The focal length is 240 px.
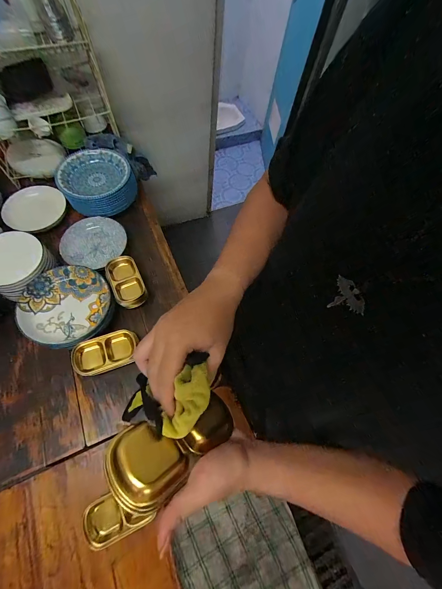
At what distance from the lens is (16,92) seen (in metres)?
0.86

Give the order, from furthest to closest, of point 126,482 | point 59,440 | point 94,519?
point 59,440 → point 94,519 → point 126,482

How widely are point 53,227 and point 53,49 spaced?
0.51 metres

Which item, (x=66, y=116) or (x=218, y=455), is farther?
(x=66, y=116)

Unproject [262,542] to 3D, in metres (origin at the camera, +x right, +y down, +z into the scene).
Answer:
(0.093, 0.551, 0.541)

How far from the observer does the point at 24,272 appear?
748mm

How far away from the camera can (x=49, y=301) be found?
67.8 cm

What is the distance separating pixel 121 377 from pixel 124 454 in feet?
1.48

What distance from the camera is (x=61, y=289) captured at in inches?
27.45

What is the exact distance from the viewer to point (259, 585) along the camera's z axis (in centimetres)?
51.5

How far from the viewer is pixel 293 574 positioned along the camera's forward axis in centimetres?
52.3

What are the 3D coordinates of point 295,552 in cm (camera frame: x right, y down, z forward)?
(16.2, 56.6, 53.2)

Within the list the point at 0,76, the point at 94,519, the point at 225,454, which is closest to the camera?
the point at 225,454

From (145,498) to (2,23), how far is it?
1174 millimetres

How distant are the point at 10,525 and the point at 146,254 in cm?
73.8

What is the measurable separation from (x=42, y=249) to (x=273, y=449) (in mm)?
808

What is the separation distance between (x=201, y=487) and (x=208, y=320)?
0.16 metres

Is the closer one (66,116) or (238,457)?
(238,457)

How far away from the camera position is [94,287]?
70.9cm

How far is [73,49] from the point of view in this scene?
2.382 ft

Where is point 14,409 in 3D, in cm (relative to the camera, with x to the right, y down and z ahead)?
(-53.6, 29.9, 63.2)

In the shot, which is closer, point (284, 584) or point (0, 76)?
point (284, 584)

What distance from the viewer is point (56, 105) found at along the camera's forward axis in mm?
855
